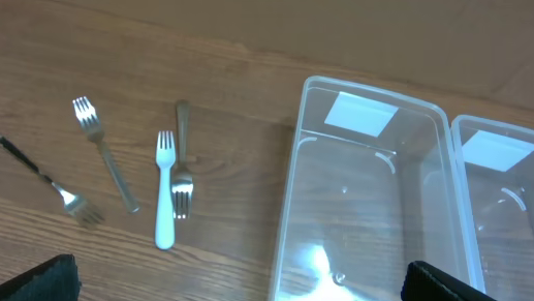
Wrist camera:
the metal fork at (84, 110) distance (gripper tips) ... 43.6 centimeters
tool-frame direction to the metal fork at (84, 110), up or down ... down
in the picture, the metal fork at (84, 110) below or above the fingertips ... above
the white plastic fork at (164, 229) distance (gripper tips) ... 31.4 centimeters
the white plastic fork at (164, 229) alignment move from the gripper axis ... 9.1 centimeters to the left, 17.8 centimeters down
